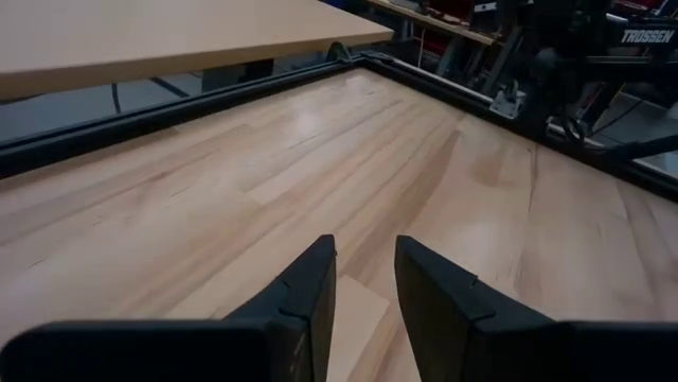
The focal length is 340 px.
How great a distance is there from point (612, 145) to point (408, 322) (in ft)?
2.408

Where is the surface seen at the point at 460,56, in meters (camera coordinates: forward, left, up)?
(2.982, -1.035, 1.201)

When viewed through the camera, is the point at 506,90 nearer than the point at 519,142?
No

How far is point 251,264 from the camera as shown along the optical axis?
0.850 feet

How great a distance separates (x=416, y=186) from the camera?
0.410 m

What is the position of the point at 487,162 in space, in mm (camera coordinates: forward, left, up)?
(517, -221, 48)

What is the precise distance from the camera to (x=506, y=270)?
0.328m

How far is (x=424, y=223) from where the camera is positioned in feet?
1.164

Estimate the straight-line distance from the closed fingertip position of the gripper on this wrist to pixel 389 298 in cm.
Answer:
17.0

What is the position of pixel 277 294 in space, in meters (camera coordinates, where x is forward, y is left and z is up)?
(0.069, 0.013, -0.020)

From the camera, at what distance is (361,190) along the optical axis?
376mm

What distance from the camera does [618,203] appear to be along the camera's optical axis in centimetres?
52.2

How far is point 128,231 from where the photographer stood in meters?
0.255

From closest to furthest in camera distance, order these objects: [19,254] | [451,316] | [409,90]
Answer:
[451,316] → [19,254] → [409,90]

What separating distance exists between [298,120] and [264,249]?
245 millimetres

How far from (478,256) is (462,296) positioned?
0.291 m

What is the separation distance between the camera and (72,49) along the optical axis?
389 mm

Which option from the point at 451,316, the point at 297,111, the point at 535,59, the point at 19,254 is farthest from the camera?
the point at 535,59

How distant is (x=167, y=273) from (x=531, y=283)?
1.022 feet

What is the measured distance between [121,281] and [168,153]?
0.159 m

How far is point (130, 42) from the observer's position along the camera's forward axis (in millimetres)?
446

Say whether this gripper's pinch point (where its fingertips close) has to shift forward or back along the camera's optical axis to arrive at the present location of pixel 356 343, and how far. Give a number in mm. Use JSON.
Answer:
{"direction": "forward", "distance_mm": 119}

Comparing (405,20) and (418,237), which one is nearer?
(418,237)

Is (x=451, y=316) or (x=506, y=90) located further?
(x=506, y=90)

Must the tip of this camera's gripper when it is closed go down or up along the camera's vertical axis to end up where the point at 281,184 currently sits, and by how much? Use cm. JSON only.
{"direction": "up", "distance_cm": 3.0}

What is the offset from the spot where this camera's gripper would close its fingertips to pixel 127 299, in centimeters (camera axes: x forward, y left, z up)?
(10.4, 14.5, -4.7)

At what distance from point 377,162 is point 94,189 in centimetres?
29.4
